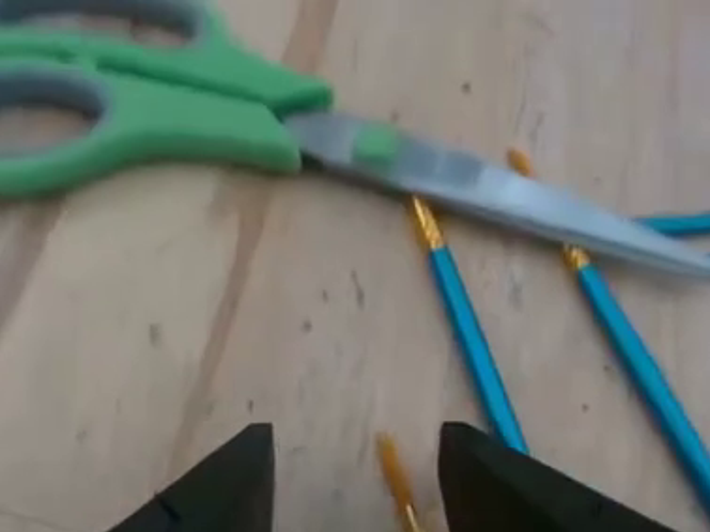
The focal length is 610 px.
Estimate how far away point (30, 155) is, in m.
0.14
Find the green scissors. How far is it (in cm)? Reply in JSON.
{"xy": [194, 102], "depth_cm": 14.7}
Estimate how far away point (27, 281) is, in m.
0.14
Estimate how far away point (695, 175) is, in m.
0.15
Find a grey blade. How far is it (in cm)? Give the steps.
Position in the image: (429, 170)
Endpoints: (497, 222), (513, 174)
Apparent size = √((513 - 497)² + (222 - 174)²) = 51 px
Actual size ≈ 1.2 cm
Distance from the camera = focal length · actual size / apparent size = 610 · 1.2 / 51 = 14.4 cm
